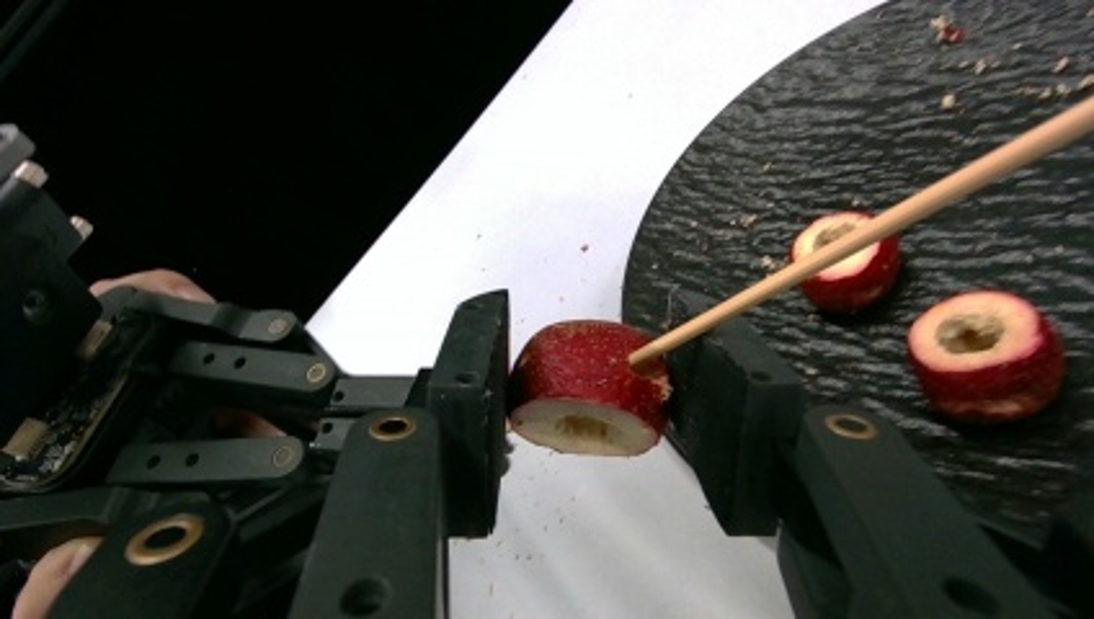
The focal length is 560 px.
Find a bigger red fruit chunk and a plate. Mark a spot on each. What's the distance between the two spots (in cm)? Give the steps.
Bigger red fruit chunk: at (986, 346), depth ≈ 12.8 cm
Plate: at (891, 101), depth ≈ 20.2 cm
Offset in the image plane ≈ 8.7 cm
Depth offset = 20.2 - 12.8 = 7.4 cm
Distance = √(offset in the image plane² + depth offset²) = √(8.7² + 7.4²) = 11.4 cm
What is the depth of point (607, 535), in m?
0.200
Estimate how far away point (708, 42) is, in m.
0.330
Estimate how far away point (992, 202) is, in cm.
16.3
